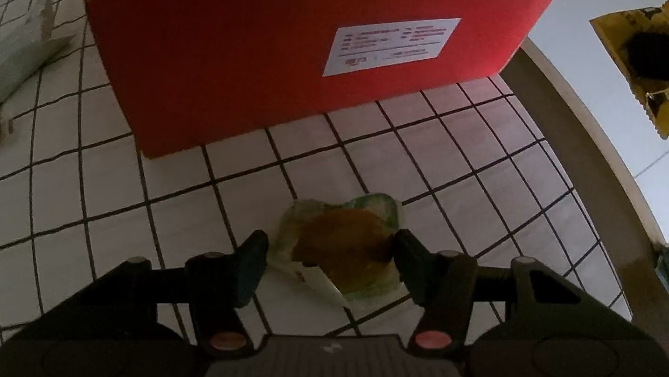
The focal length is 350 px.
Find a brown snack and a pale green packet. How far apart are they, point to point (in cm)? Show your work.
Brown snack: at (349, 244), depth ≈ 13.4 cm
Pale green packet: at (380, 204), depth ≈ 16.1 cm
Difference in the image plane ≈ 2.0 cm
Depth difference = 16.1 - 13.4 = 2.7 cm
Straight-line distance = √(difference in the image plane² + depth difference²) = √(2.0² + 2.7²) = 3.4 cm
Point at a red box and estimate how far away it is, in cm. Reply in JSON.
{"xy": [214, 46], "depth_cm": 13.0}
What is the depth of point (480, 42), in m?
0.212
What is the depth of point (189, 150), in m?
0.184
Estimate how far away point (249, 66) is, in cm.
15.0
